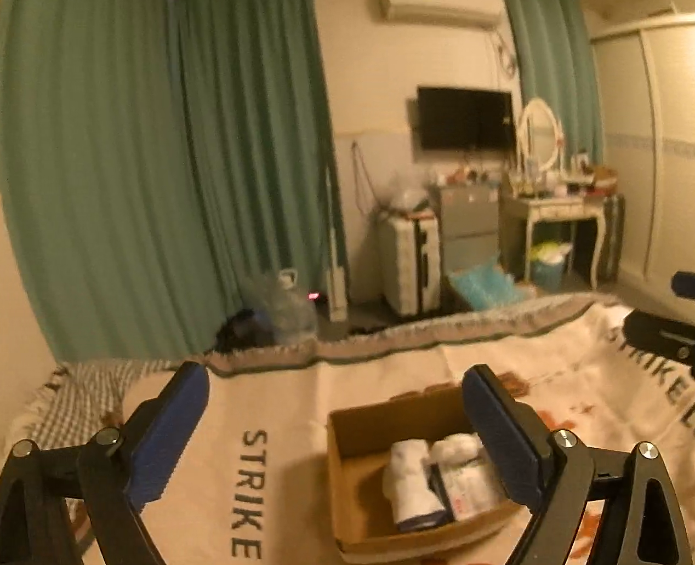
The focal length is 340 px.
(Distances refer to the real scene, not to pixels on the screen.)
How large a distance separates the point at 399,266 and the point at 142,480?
6.049 ft

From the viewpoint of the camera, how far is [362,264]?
2277 mm

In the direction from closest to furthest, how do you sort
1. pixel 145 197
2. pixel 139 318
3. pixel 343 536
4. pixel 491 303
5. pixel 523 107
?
pixel 343 536 < pixel 139 318 < pixel 145 197 < pixel 491 303 < pixel 523 107

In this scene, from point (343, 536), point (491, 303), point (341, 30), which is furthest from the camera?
point (341, 30)

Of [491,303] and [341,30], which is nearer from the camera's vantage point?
[491,303]

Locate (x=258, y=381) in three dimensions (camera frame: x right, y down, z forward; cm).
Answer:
(-16.7, 18.8, 60.6)

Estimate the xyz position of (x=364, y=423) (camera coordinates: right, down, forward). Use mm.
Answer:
(23, 187, 420)

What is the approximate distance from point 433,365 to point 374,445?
0.216 m

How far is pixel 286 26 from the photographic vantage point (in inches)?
66.42

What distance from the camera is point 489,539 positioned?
0.984 ft

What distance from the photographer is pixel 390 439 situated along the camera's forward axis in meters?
0.438

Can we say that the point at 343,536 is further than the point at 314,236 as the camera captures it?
No

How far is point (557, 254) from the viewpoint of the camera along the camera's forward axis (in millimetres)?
1993

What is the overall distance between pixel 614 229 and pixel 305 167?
2.272m

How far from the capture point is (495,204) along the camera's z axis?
184.0cm

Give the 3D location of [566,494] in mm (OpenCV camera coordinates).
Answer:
(50, 47, 53)

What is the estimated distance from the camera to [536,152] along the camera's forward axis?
2022 millimetres

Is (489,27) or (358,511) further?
(489,27)

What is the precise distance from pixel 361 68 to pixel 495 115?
946mm

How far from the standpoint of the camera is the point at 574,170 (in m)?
2.016

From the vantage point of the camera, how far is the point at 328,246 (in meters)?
2.218

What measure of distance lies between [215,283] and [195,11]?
6.254 ft

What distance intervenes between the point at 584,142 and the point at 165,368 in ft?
9.661
